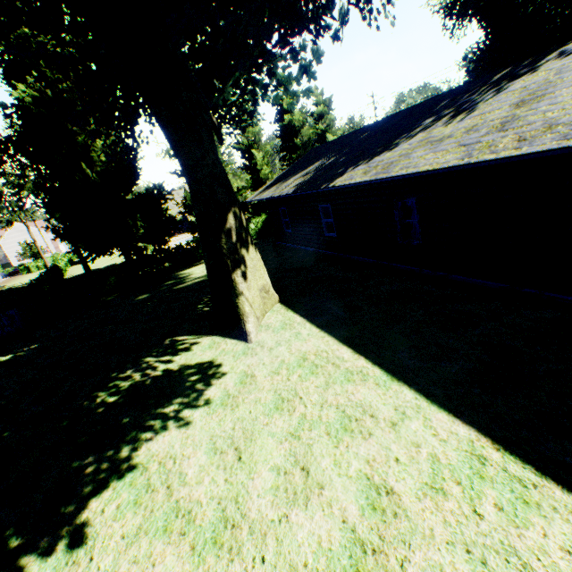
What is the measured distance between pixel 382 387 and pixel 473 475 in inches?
79.8

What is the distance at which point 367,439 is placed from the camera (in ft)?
15.6

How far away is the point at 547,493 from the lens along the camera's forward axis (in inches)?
137

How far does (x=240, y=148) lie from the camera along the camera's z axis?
86.4 feet

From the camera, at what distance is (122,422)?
22.5 feet

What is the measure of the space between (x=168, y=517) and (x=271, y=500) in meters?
1.65

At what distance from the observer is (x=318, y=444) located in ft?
16.1

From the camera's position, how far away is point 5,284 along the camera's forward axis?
4066cm

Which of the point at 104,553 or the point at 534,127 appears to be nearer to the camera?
the point at 104,553

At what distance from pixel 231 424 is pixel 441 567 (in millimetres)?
3920

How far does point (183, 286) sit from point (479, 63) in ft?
103

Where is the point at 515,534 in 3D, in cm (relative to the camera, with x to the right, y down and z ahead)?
(257, 279, 321)

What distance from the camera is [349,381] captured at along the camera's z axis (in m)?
6.13

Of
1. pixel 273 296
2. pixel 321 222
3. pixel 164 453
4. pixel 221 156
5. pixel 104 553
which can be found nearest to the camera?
pixel 104 553

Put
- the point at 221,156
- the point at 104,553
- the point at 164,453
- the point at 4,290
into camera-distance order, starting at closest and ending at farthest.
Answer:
the point at 104,553 → the point at 164,453 → the point at 221,156 → the point at 4,290

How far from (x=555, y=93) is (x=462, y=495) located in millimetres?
8285

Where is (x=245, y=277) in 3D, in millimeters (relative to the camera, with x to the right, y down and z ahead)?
(-1345, -281, 9461)

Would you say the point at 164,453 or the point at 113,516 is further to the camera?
the point at 164,453

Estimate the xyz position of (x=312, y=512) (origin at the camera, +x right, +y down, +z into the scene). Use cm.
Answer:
(37, 314, 396)

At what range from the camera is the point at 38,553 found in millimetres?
4430

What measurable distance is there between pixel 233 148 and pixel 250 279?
21.8 metres

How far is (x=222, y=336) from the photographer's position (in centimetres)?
968

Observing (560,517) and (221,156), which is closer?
(560,517)
